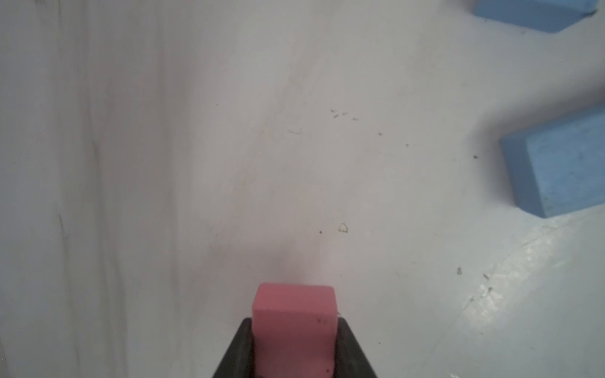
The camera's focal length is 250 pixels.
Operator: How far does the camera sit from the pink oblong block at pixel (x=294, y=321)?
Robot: roughly 8.0 cm
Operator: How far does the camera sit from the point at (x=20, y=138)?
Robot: roughly 14.9 cm
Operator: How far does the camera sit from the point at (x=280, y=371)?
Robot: roughly 8.3 cm
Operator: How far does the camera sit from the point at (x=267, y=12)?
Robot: roughly 10.9 cm
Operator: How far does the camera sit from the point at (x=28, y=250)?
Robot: roughly 16.3 cm
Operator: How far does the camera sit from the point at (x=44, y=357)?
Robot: roughly 17.6 cm
